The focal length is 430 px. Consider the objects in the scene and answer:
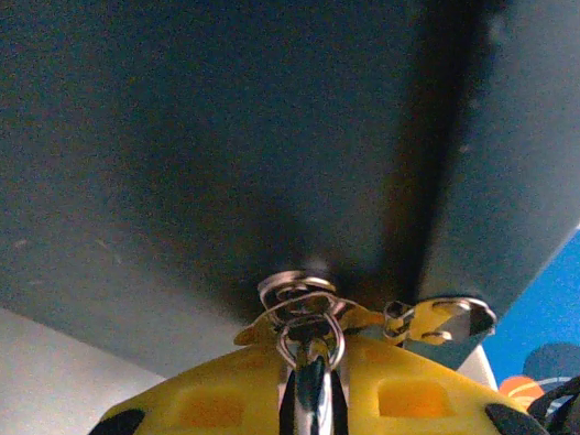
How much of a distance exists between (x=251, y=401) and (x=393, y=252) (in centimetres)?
3.2

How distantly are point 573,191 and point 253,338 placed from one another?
0.197ft

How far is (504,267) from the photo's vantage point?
0.226 ft

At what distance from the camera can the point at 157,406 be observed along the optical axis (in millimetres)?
67

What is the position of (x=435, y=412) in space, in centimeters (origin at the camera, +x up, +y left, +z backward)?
(-3.2, -2.4, -7.1)

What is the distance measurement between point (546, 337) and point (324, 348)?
60.1 centimetres

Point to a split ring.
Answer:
[308, 336]

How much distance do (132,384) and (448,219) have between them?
10.6 cm

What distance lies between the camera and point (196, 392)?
0.238ft

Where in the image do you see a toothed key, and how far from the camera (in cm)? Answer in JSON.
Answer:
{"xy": [446, 316], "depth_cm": 7.9}

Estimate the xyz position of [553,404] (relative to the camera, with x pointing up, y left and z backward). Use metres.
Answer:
(-0.094, -0.132, -0.214)

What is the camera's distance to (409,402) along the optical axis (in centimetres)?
7.2

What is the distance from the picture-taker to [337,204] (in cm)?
6.0

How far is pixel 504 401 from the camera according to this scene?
0.065m

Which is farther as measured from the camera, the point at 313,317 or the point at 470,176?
the point at 313,317

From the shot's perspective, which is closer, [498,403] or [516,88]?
[516,88]

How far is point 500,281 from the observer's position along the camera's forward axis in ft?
0.237

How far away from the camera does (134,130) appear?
0.169ft

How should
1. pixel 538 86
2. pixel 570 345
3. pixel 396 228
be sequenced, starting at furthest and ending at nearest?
pixel 570 345 > pixel 396 228 > pixel 538 86
